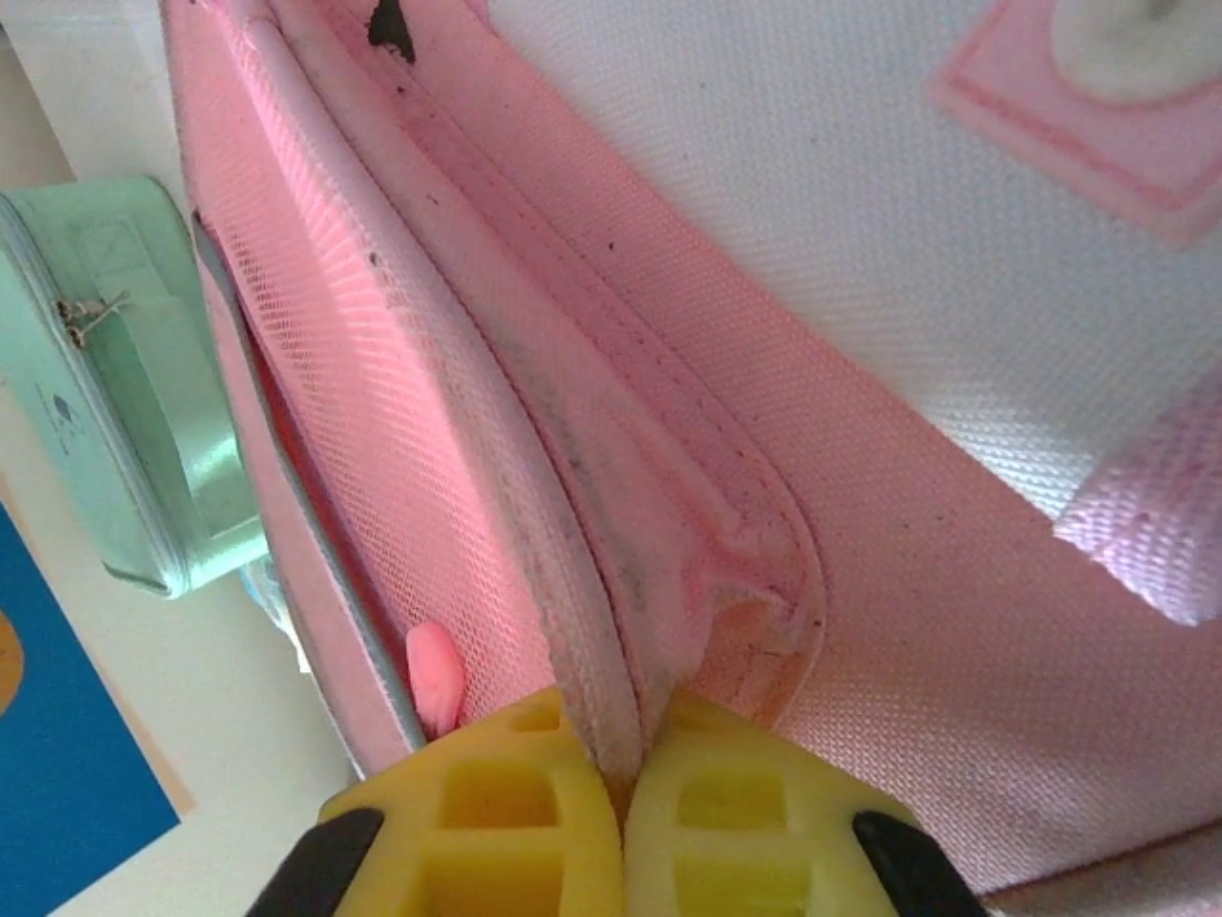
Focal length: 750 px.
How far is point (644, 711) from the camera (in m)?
0.076
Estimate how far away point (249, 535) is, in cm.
47.2
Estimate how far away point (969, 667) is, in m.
0.097
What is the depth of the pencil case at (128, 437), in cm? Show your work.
Physical span ≈ 24.8 cm
Endpoints: (65, 186), (168, 597)
Span in the image = √((168 − 65)² + (597 − 186)²) = 424 px
Depth = focal length × physical span ÷ span in the image = 750 × 24.8 ÷ 424 = 43.9 cm
